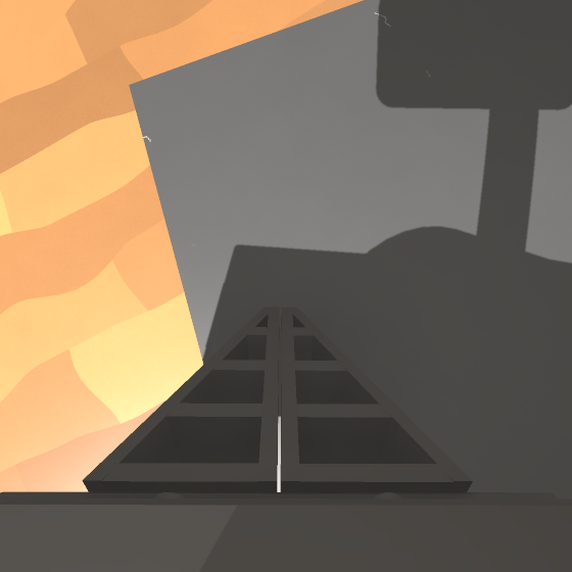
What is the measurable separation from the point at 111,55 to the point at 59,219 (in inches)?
2.70

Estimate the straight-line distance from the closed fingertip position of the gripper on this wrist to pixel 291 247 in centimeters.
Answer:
2.7

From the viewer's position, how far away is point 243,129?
13.9 cm

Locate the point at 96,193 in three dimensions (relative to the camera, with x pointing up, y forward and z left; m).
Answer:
(0.035, 0.143, 0.071)

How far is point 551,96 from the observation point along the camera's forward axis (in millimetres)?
130

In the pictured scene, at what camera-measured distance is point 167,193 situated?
139mm

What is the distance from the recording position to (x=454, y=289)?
124mm

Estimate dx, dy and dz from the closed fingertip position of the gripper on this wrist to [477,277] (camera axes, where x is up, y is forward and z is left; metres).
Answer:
(0.013, 0.005, -0.064)

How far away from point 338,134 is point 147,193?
0.073 meters

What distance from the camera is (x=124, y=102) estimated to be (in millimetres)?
147

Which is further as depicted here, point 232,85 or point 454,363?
point 232,85

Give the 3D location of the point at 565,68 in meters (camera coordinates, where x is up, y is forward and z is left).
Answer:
(0.075, 0.130, -0.096)

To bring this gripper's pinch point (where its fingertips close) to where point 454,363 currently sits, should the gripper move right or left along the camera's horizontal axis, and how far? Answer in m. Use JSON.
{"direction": "right", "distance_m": 0.055}

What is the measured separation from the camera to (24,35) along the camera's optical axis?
6.15 inches

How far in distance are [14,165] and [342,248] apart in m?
0.131

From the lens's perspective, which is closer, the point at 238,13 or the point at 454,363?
the point at 454,363

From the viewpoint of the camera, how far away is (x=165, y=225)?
5.45 inches

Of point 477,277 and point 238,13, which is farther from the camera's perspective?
point 238,13

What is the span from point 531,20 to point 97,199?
0.169m

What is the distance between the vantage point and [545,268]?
12.2cm

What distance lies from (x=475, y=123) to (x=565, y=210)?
41 mm

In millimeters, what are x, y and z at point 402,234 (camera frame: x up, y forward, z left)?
(17, 128, -40)

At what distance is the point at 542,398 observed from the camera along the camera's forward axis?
0.384 ft

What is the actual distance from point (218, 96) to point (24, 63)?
0.084 meters
